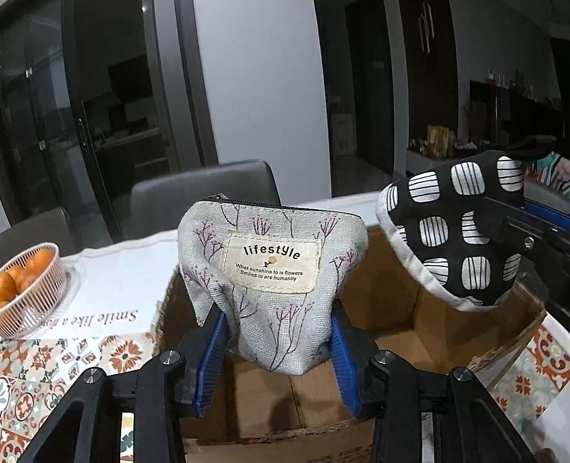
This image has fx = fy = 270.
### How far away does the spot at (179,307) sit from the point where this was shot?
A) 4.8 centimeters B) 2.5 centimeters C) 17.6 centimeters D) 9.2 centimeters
C

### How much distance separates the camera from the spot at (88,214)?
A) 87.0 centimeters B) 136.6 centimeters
B

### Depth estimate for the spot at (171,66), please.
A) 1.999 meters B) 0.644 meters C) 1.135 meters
C

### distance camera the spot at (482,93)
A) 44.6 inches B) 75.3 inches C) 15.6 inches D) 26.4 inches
B

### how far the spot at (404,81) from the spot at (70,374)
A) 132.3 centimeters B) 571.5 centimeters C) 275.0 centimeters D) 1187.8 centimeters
C

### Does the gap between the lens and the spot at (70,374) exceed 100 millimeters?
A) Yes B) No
A

